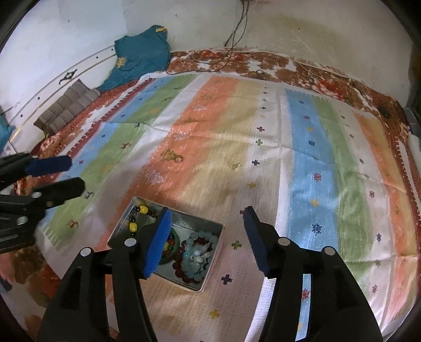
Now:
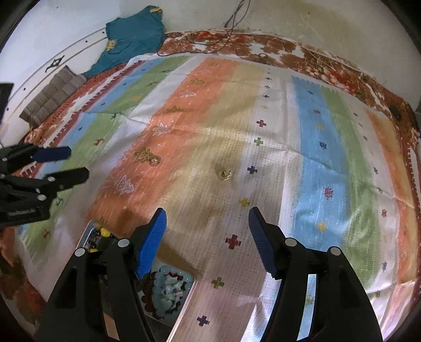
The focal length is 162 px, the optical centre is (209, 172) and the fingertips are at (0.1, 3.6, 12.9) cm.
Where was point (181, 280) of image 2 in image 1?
[207, 243]
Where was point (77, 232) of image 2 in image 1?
[109, 217]
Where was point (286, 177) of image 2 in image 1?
[282, 166]
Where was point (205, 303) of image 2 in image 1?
[227, 263]
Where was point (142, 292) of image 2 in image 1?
[173, 260]
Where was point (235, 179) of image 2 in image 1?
[243, 169]
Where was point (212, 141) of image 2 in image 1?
[223, 143]
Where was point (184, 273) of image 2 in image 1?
[210, 236]
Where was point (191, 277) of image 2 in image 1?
[216, 240]
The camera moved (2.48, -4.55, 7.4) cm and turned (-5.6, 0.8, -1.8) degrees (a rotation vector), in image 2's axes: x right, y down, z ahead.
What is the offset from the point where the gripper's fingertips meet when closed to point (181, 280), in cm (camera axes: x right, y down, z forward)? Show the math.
In image 1: (207, 243)
Lens distortion: too large to triangulate
Depth ≈ 15.7 cm
Right of the camera ≈ -3.4 cm
Down from the camera ≈ 12.7 cm
From the fingertips = (right, down, depth) - fingertips = (-3.4, 12.7, 15.7) - (0.1, 3.6, 12.9) = (-3.5, 9.1, 2.8) cm
Would the fingertips close on that exact spot? no
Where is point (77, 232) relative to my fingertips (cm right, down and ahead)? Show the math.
In image 1: (109, 217)
Lens distortion: too large to triangulate
Depth ≈ 19.0 cm
Right of the camera ≈ -22.3 cm
Down from the camera ≈ 10.1 cm
From the fingertips = (right, down, depth) - fingertips = (-22.3, 10.1, 19.0) - (0.1, 3.6, 12.9) = (-22.4, 6.5, 6.1) cm
Would the fingertips close on that exact spot? no
